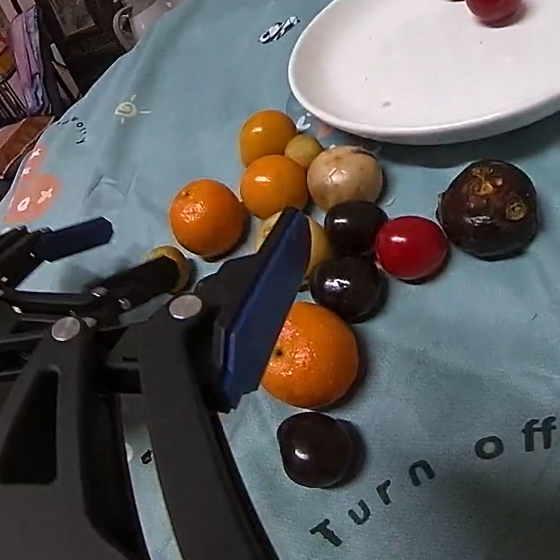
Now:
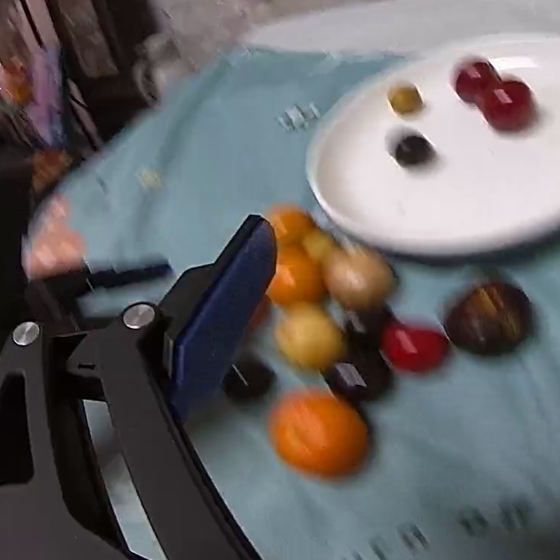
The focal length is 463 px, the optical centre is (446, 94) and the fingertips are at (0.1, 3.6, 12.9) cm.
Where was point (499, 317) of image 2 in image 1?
[500, 201]
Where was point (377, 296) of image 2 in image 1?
[364, 194]
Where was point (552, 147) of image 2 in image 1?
[544, 34]
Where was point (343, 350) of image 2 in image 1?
[329, 257]
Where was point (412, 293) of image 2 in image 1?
[402, 189]
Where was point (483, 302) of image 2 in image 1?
[482, 187]
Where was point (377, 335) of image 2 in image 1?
[366, 236]
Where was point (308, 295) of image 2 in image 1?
[290, 199]
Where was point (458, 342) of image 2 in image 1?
[455, 234]
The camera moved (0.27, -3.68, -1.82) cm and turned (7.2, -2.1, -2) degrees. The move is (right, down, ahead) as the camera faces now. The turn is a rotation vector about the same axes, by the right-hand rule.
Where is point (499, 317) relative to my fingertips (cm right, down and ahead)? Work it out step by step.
Match in image 1: (500, 201)
Lens distortion: too large to triangulate
Estimated depth ≈ 20.3 cm
Right of the camera ≈ 2.6 cm
Down from the camera ≈ 10.7 cm
Offset = (right, down, depth) - fingertips = (2.6, 10.7, 20.3) - (0.1, 3.6, 12.9) = (2.5, 7.1, 7.4) cm
Would closing now pinch that exact spot? no
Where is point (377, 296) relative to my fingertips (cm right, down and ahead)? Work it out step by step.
Match in image 1: (364, 194)
Lens distortion: too large to triangulate
Estimated depth ≈ 24.3 cm
Right of the camera ≈ -3.9 cm
Down from the camera ≈ 11.5 cm
Offset = (right, down, depth) - fingertips = (-3.9, 11.5, 24.3) - (0.1, 3.6, 12.9) = (-4.0, 7.9, 11.4) cm
Would closing now pinch that exact spot? no
